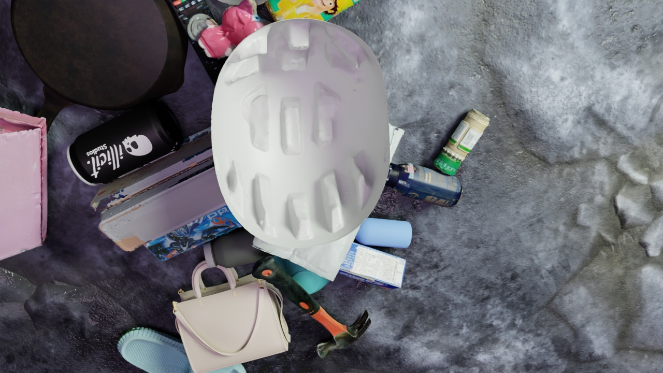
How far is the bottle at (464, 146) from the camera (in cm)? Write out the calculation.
Edge pixels: (481, 113), (441, 172)
Actual span ≈ 11.6 cm
Apparent span = √((481 - 441)² + (172 - 113)²) = 71 px
Focal length ≈ 480 px
Depth = focal length × actual span / apparent span = 480 × 11.6 / 71 = 78.4 cm
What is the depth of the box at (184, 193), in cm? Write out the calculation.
Edge pixels: (102, 231), (216, 177)
Actual span ≈ 19.9 cm
Apparent span = √((216 - 102)² + (231 - 177)²) = 126 px
Depth = focal length × actual span / apparent span = 480 × 19.9 / 126 = 75.8 cm
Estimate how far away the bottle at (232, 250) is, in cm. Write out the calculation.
Edge pixels: (205, 258), (254, 236)
Actual span ≈ 9.1 cm
Apparent span = √((254 - 205)² + (258 - 236)²) = 54 px
Depth = focal length × actual span / apparent span = 480 × 9.1 / 54 = 80.9 cm
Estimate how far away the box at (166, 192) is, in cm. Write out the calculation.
Edge pixels: (98, 226), (213, 169)
Actual span ≈ 18.9 cm
Apparent span = √((213 - 98)² + (226 - 169)²) = 128 px
Depth = focal length × actual span / apparent span = 480 × 18.9 / 128 = 70.9 cm
